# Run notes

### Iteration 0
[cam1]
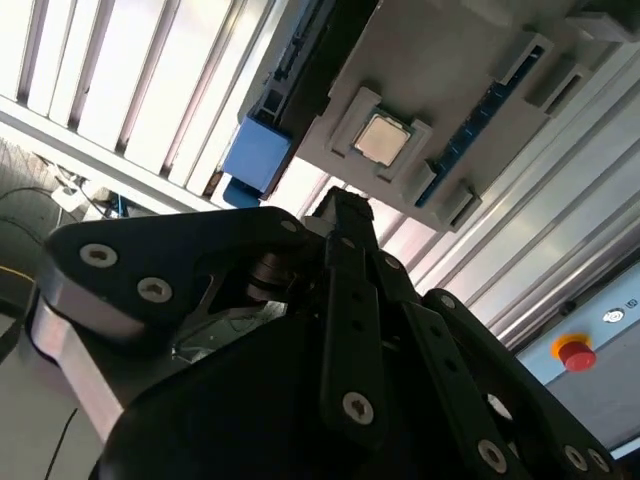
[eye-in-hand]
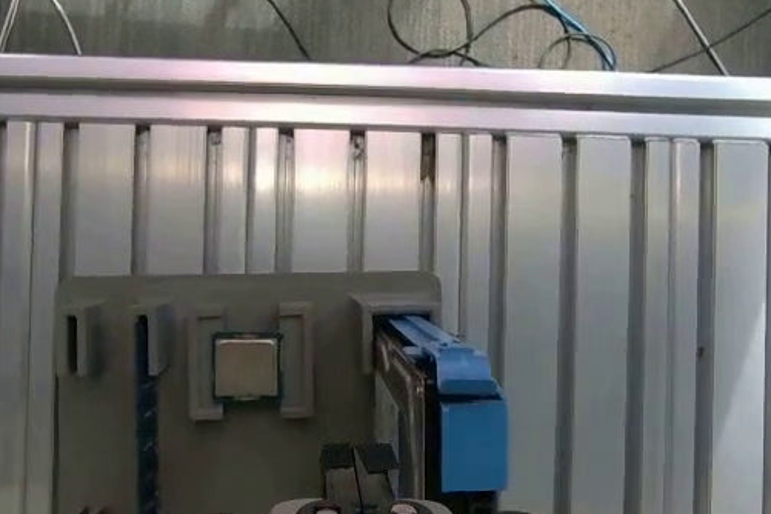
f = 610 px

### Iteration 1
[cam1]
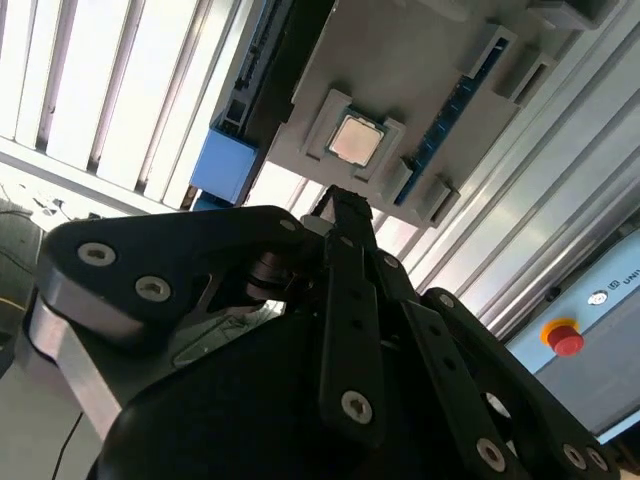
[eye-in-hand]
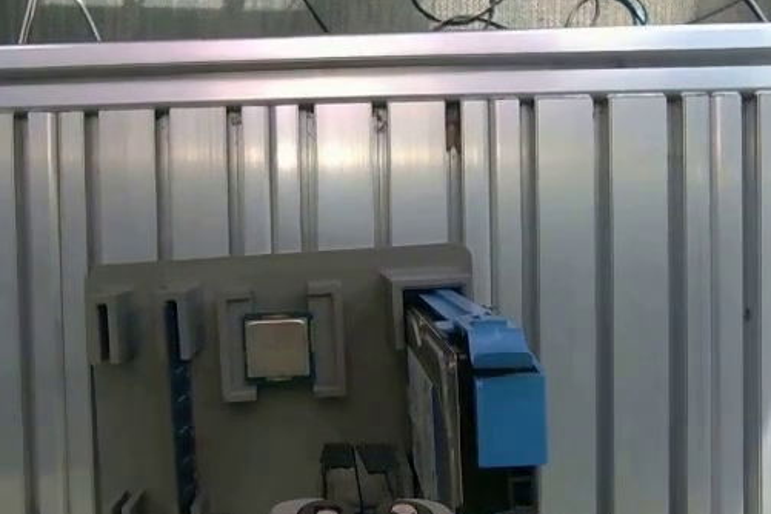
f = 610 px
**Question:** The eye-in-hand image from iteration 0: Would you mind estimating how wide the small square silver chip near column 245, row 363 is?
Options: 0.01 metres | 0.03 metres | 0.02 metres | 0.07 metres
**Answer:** 0.03 metres

